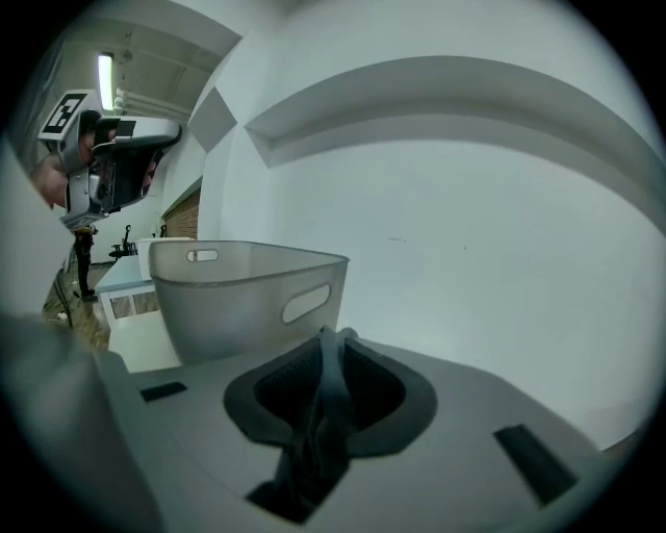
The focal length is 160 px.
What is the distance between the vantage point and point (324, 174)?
489 mm

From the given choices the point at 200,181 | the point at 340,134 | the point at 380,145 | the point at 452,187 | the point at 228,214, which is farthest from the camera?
the point at 200,181

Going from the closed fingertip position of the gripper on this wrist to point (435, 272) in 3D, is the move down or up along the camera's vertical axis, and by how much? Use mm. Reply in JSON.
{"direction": "up", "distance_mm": 35}

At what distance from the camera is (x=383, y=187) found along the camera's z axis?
400mm

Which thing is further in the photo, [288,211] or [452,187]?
[288,211]

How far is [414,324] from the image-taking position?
0.385m

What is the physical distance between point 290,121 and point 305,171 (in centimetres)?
22.6

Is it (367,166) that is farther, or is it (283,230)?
(283,230)

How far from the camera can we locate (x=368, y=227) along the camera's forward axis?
43.2 cm

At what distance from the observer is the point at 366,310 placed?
455 mm

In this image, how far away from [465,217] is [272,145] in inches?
31.93

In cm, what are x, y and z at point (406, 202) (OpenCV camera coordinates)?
(19.3, -16.3, 37.3)

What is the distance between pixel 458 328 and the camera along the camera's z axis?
1.071 feet

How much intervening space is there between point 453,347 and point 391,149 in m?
0.571

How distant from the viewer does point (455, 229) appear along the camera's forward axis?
0.320 meters

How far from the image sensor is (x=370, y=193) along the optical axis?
41.9cm

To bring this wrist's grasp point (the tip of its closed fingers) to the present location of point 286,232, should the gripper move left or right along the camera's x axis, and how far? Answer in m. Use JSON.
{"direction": "left", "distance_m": 0.173}

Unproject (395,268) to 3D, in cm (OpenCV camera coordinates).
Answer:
(17.0, 0.9, 40.4)

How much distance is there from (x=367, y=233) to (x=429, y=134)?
33.3 cm

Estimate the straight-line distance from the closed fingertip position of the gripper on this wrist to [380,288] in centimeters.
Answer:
35.3

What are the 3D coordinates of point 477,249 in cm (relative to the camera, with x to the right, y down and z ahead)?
(34.5, -3.7, 29.6)

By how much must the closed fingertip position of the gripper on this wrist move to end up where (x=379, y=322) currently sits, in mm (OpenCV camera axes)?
(144, 116, 330)

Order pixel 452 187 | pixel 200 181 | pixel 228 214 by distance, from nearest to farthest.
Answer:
pixel 452 187 → pixel 228 214 → pixel 200 181

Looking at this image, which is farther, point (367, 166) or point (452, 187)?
point (367, 166)

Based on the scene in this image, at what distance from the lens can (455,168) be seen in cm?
29.8

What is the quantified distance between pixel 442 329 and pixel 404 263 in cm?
20.5

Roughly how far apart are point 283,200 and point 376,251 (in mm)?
423
